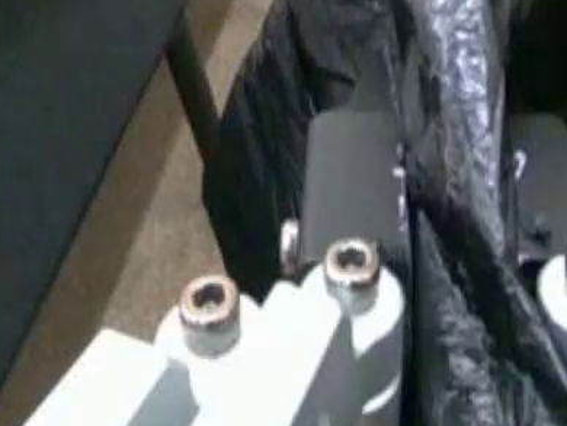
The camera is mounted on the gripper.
Could you estimate how far the point at (351, 137) is from the camera, in mm? Leave out the unit. 118
Based on this photo, what's the distance between the point at (45, 28) and the point at (18, 48), in mm? Leave out the unit. 21
I wonder if the point at (29, 394) is further away from the camera than the point at (45, 28). yes
Give an estimate of the distance between the point at (351, 137) and the point at (2, 217). Use mm. Leave out the unit. 260
Can you tell how far the point at (89, 425) is from the camera, in mm? Leave out the unit. 81
please estimate depth for the point at (18, 48)
Use mm. Leave out the unit. 341
how much further is the point at (108, 231) than the point at (2, 217) from the cam
Use mm. Leave out the unit. 311
